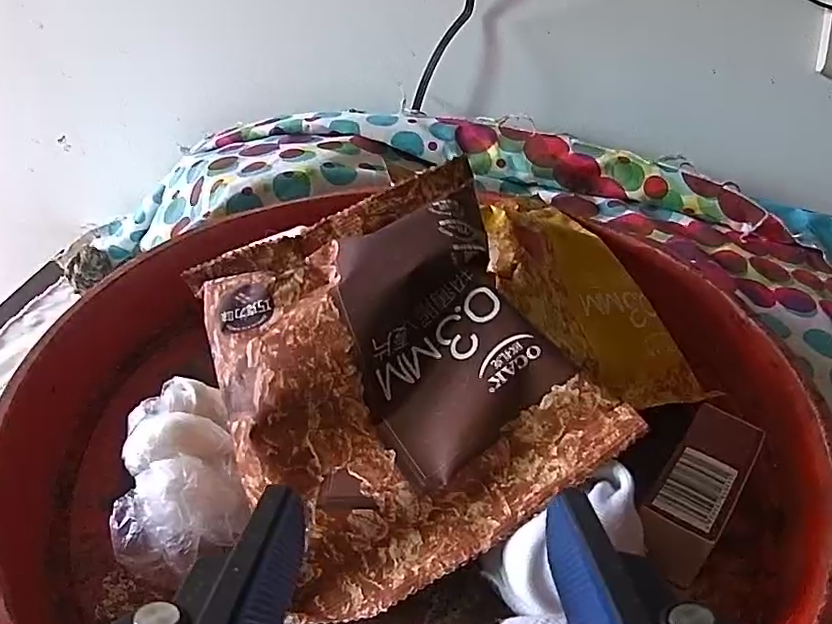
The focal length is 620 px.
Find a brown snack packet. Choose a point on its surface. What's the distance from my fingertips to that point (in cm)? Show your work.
Where the fingertips would meet: at (421, 495), depth ≈ 13.1 cm
Brown snack packet: at (441, 449), depth ≈ 17.1 cm
Forward = object depth − fingertip depth = 17.1 − 13.1 = 4.0 cm
Right of the fingertips ≈ 0.5 cm
Down from the fingertips ≈ -0.3 cm
Total distance = √(forward² + right² + down²) = √(4.0² + 0.5² + (-0.3)²) = 4.0 cm
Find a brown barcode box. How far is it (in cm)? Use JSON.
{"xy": [691, 467], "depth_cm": 19.1}
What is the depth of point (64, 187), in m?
0.62
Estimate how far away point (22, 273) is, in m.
0.73
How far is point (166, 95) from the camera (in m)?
0.53
